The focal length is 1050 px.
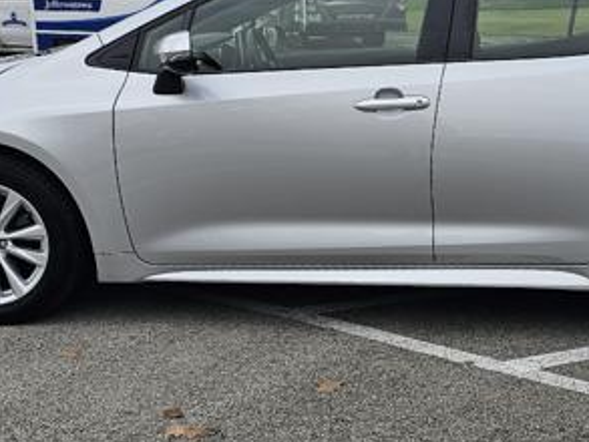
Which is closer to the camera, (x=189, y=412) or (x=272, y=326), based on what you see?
(x=189, y=412)

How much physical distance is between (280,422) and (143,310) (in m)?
1.41

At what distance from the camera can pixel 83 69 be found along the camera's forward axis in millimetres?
4417

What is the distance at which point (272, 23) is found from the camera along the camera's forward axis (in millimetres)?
4291

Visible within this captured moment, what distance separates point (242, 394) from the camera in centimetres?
378

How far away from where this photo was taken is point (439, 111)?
4022mm

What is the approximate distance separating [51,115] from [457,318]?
6.27 ft

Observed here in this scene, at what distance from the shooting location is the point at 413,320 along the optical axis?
4.58 metres

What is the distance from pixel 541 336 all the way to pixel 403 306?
0.72 metres

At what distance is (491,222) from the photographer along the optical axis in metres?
4.11

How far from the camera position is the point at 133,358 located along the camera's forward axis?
13.7ft

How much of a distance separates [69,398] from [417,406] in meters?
1.21

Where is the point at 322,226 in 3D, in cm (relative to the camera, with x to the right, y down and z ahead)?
(11, 2, 424)

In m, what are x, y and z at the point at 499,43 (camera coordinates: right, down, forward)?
(0.81, -0.70, 4.06)

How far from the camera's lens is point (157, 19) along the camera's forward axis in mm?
4384

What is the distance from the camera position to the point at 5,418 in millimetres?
3641

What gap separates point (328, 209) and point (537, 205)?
83cm

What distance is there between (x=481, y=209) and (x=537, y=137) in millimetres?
364

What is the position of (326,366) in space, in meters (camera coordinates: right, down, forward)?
(0.12, 0.55, 4.03)

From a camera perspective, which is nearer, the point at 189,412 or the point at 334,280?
the point at 189,412
